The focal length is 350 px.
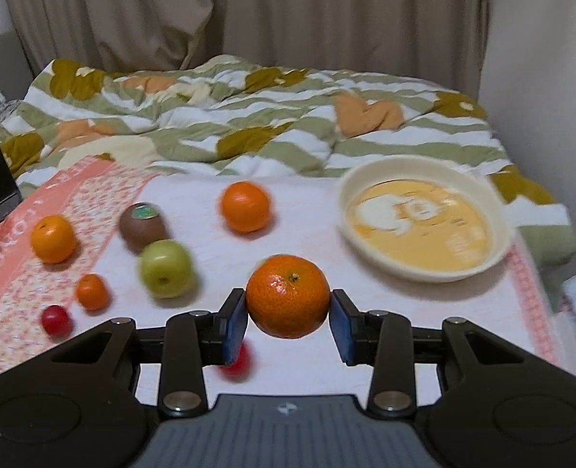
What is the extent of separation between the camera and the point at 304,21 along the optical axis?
1.283 m

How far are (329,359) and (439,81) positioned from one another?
1.494m

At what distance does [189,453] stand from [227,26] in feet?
5.049

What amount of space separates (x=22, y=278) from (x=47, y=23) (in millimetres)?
1576

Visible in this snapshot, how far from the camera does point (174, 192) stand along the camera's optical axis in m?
0.444

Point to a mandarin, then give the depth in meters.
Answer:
[288,296], 0.130 meters

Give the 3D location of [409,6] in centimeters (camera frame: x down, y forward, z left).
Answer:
(-91.6, 118.6, -49.9)

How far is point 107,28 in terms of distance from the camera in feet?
3.932

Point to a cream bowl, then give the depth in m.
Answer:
(406, 164), 0.431 m

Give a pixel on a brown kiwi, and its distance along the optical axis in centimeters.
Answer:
(143,227), 34.9 centimeters

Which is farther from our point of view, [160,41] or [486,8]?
[160,41]

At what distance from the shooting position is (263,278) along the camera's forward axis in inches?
5.30

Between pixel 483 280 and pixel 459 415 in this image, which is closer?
pixel 459 415

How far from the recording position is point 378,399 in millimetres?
60

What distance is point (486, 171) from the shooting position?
745 mm

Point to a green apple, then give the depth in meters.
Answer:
[166, 269], 0.299 meters

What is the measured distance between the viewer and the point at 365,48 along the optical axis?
1331 mm

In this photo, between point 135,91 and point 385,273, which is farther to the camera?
point 135,91

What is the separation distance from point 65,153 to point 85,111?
0.242 m

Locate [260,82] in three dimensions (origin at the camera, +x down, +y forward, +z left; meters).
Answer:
(-0.528, 1.175, 0.096)

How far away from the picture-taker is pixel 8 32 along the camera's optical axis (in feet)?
3.621
